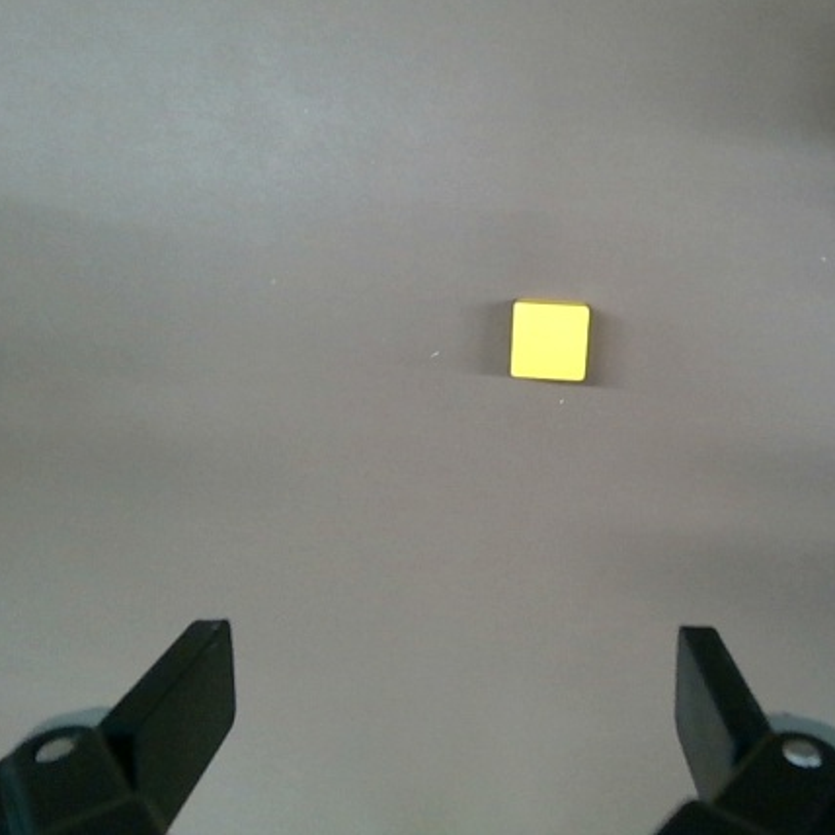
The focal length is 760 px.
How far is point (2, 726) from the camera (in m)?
0.638
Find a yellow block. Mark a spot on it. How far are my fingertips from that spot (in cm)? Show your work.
Where the fingertips would meet: pixel (462, 644), depth ≈ 16.4 cm
Yellow block: pixel (549, 328), depth ≈ 50.5 cm
Ahead = object depth - fingertip depth = 50.5 - 16.4 = 34.1 cm
Right of the fingertips ≈ 3.5 cm
Down from the fingertips ≈ -8.7 cm
Total distance = √(ahead² + right² + down²) = √(34.1² + 3.5² + (-8.7)²) = 35.4 cm
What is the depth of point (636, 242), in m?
0.539
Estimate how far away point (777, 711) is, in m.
0.585
